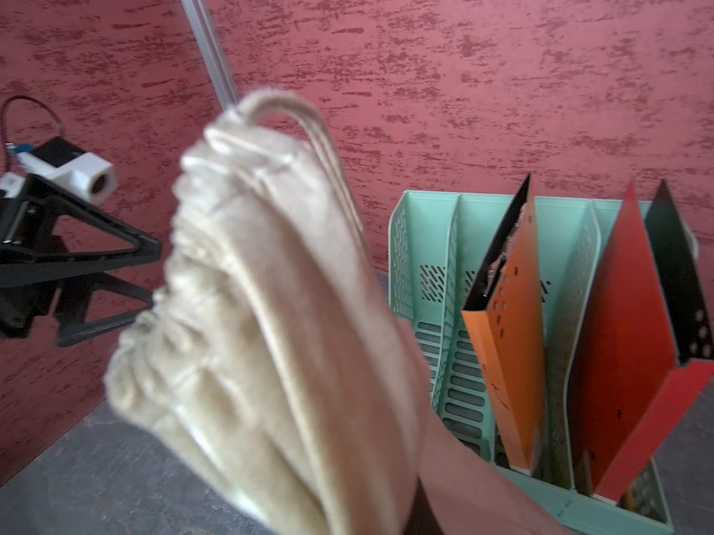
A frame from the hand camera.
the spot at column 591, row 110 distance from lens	0.36 m.
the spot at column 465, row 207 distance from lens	0.43 m.
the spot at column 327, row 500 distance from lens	0.06 m.
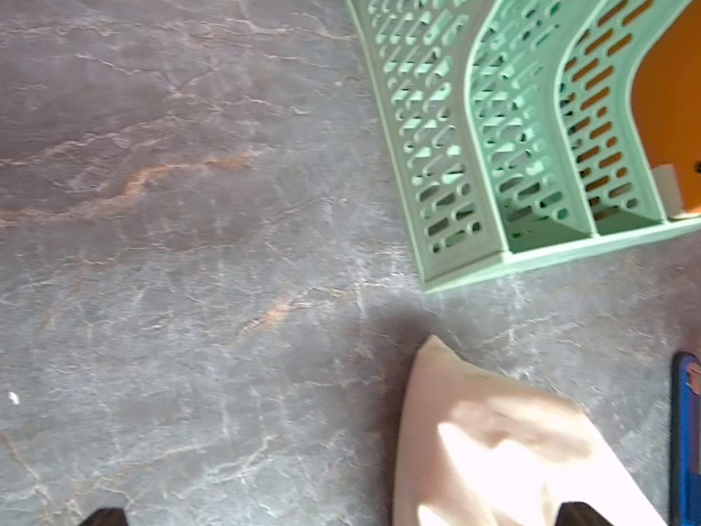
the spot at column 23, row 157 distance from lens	0.25 m.
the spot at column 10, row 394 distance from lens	0.22 m.
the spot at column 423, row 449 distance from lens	0.23 m.
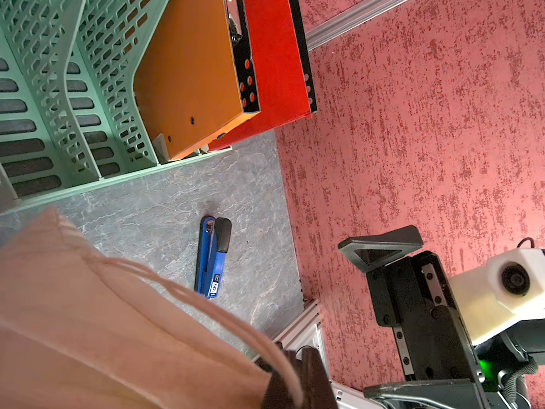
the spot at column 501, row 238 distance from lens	0.57 m.
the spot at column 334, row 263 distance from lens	0.84 m.
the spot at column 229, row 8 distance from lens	0.27 m.
